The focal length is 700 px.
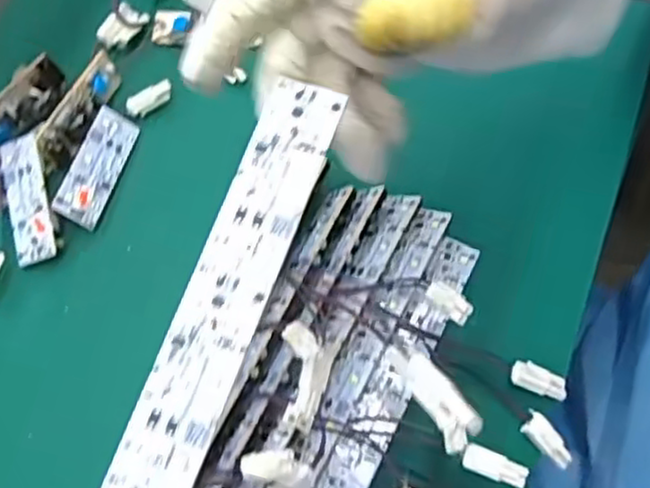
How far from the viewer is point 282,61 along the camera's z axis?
0.841ft

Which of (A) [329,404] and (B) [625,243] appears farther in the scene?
(B) [625,243]

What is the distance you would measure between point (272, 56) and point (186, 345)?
0.380 feet

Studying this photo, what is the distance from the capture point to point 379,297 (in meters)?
0.343

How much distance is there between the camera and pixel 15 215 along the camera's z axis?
13.76 inches

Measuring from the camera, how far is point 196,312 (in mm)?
202

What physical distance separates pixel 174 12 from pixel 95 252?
0.512 feet

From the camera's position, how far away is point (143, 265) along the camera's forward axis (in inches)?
14.25

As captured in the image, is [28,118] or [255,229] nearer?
[255,229]

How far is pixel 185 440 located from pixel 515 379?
0.635 ft

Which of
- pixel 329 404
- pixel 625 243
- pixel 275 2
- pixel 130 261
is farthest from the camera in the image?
pixel 625 243

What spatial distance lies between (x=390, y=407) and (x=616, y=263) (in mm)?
699

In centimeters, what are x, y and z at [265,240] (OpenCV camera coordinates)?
(-1.8, -0.1, 20.7)

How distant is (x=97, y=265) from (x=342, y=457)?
156 millimetres

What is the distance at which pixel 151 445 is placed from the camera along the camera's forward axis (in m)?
0.192

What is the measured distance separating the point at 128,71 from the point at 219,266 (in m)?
0.226

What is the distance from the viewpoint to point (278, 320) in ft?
1.079

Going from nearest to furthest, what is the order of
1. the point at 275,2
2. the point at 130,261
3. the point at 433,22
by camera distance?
the point at 433,22
the point at 275,2
the point at 130,261

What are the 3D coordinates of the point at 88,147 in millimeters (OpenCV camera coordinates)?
(-125, -51, 358)

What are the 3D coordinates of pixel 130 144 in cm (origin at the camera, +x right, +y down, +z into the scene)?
(-10.7, -5.4, 37.5)

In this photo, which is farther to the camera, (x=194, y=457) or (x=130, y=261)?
(x=130, y=261)

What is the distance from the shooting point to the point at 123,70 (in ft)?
1.274

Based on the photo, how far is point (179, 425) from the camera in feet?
0.633
